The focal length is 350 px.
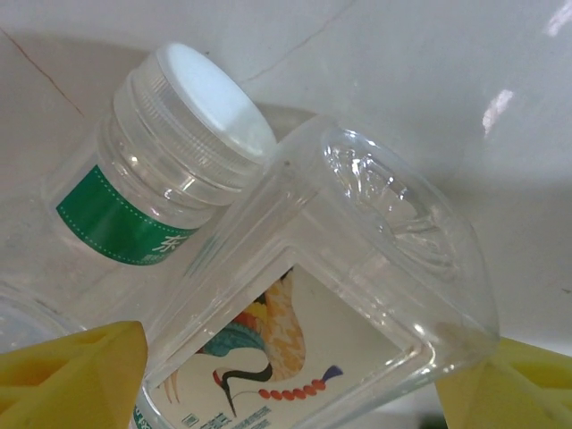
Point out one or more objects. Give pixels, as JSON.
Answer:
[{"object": "crane-label bottle", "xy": [295, 295]}]

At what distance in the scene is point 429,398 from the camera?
6.48 inches

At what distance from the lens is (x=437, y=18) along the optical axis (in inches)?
3.38

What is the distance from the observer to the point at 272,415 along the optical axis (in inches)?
3.42

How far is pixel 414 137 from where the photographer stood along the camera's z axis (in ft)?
0.336

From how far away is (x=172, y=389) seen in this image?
0.095 metres

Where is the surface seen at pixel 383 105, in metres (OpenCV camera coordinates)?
(0.028, -0.031, 0.099)

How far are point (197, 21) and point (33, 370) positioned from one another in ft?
0.308

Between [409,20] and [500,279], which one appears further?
[500,279]

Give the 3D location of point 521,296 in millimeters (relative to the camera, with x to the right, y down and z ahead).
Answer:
(85, 29, 124)

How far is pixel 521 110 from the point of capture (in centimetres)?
9.3

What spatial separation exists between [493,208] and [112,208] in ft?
0.360

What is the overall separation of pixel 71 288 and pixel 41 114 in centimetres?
9.1

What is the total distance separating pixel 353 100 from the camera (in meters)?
0.100

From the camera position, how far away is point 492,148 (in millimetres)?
100

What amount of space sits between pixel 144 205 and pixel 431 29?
8.3 cm

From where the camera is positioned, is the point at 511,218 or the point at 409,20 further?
the point at 511,218

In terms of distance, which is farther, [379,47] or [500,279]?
[500,279]
